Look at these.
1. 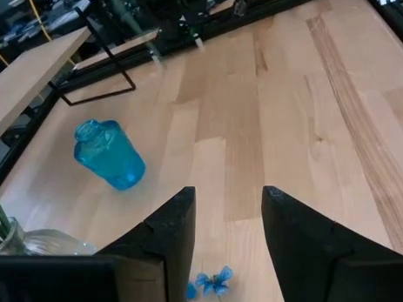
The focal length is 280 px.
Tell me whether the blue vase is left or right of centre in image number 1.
left
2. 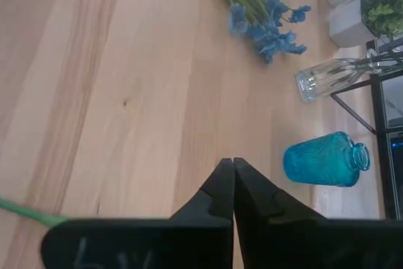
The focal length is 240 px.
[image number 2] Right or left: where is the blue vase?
right
